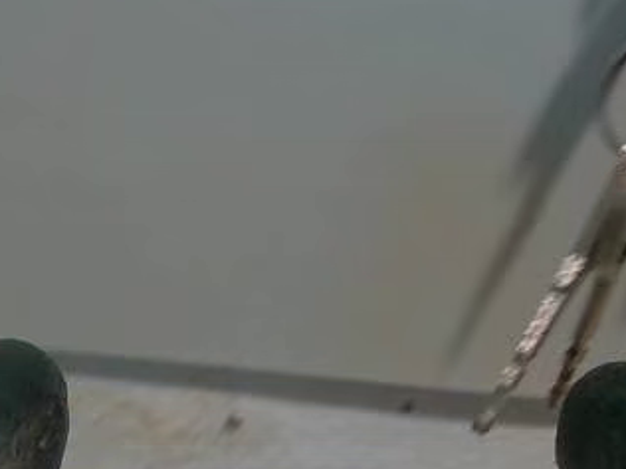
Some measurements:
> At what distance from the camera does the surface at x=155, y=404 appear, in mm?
204 mm
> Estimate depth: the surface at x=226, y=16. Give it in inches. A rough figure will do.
7 in
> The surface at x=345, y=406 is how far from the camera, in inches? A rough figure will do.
9 in
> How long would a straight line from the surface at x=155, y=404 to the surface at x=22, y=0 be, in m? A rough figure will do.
0.10 m
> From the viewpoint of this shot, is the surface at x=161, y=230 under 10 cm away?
no
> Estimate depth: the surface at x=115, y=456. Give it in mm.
206 mm
